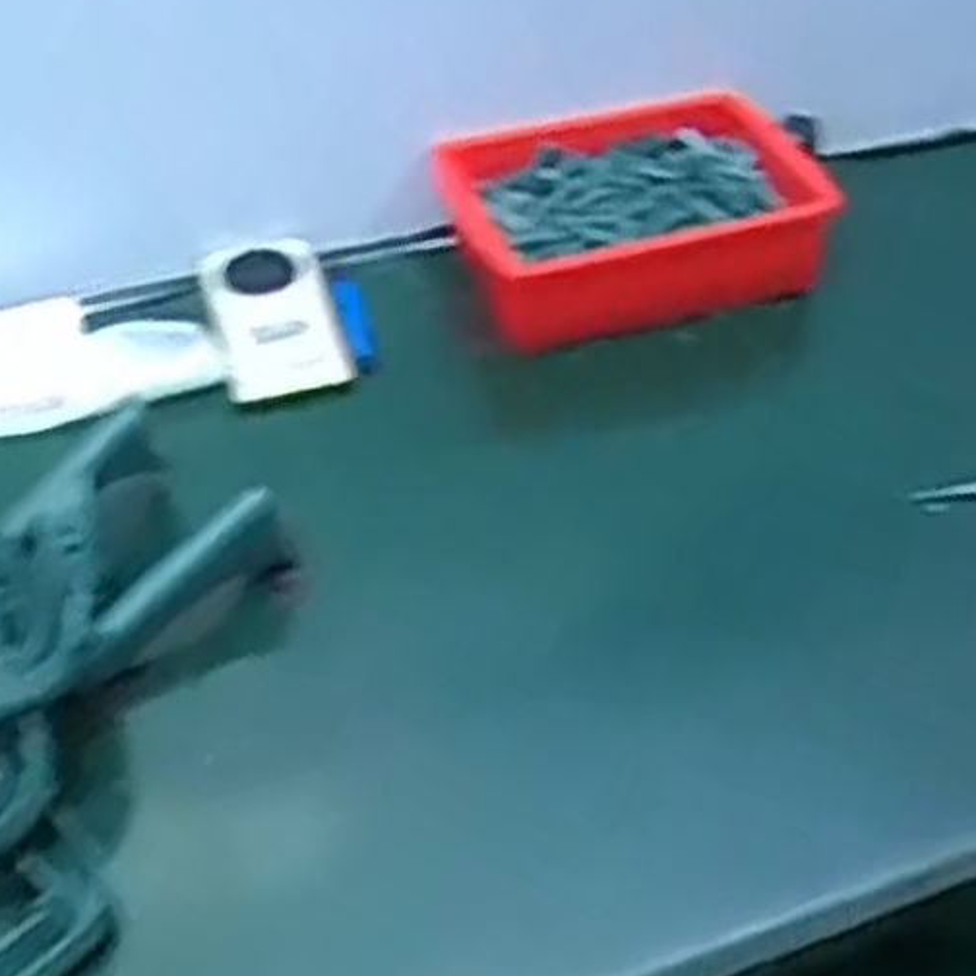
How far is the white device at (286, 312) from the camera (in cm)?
102.8
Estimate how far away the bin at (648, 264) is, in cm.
108.9
